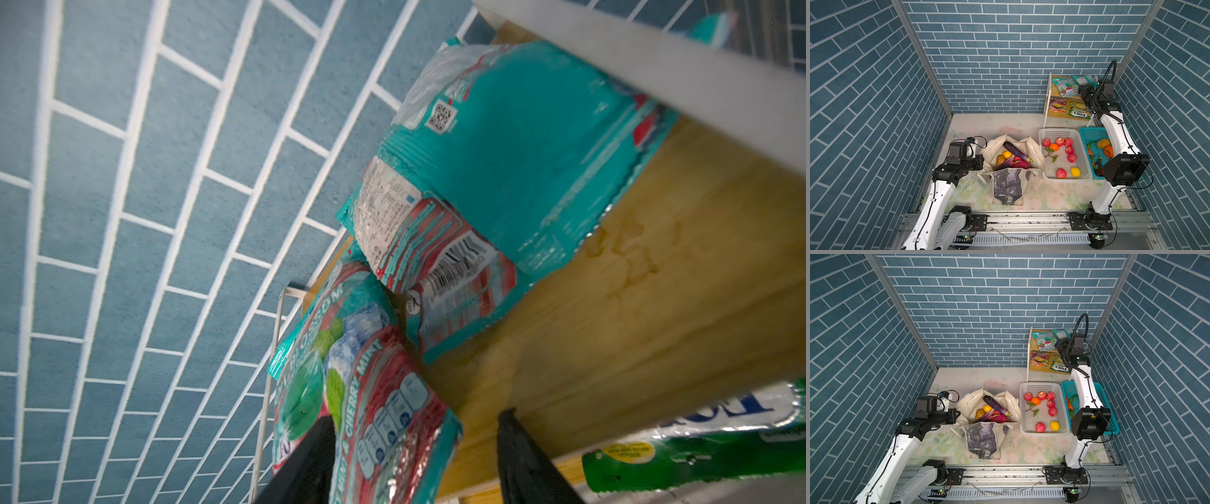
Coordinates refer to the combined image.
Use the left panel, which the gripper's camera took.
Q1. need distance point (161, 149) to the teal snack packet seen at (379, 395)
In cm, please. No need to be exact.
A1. Best guess: 24 cm.

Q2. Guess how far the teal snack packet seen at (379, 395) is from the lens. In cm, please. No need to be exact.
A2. I'd estimate 11 cm.

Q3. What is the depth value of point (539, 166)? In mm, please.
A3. Roughly 95 mm from the viewpoint.

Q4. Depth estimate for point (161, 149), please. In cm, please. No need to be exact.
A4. Depth: 22 cm.

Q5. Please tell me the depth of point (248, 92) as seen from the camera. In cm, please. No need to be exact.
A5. Point (248, 92) sits about 22 cm away.

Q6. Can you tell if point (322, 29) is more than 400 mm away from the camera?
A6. no

